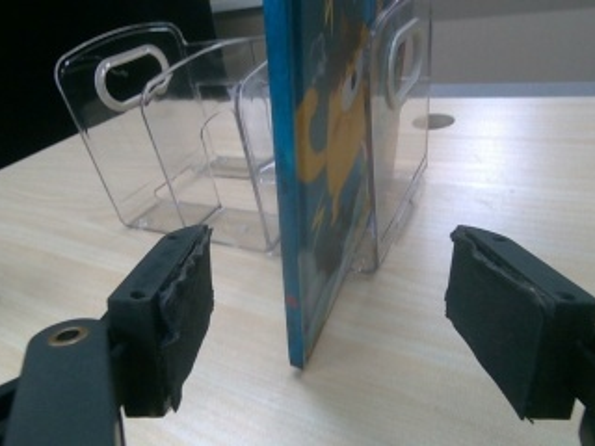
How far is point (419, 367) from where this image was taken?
0.201 m

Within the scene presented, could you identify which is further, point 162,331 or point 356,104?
point 356,104

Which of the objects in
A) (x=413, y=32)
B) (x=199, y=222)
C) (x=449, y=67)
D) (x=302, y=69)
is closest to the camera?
(x=302, y=69)

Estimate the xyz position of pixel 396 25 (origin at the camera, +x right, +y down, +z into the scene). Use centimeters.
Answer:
(5.4, -10.7, 21.7)

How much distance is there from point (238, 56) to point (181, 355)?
1.013 ft

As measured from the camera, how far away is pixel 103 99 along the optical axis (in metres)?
0.317

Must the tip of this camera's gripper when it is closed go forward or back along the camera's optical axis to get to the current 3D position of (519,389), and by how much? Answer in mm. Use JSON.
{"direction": "back", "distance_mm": 39}

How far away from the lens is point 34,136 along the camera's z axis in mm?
1276

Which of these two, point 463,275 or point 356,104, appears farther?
point 356,104

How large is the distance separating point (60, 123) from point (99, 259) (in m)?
1.255

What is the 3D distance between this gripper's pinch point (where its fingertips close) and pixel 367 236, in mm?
143

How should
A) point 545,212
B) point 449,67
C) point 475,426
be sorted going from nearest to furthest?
point 475,426, point 545,212, point 449,67

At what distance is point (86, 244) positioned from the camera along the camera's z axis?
0.354 metres

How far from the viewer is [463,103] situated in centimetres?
49.4

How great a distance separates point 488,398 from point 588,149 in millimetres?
279

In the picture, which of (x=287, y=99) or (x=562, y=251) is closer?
(x=287, y=99)

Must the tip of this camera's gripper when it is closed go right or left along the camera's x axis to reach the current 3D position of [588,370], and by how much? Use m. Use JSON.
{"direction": "right", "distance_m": 0.039}

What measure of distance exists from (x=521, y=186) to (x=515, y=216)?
0.044 meters

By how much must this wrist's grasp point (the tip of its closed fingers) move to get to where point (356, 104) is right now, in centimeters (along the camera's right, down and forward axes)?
(2.0, -6.3, 8.2)

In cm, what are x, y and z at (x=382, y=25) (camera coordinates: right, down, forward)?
(4.1, -9.6, 19.6)

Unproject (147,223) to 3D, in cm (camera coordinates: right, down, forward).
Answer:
(-13.5, 0.1, 36.4)

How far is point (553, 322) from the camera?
0.066 m

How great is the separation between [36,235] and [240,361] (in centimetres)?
28.2

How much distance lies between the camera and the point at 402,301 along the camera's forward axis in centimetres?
23.9

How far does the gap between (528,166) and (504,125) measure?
3.76 inches

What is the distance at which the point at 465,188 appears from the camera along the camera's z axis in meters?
0.330

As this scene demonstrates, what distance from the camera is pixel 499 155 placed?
36.9 centimetres
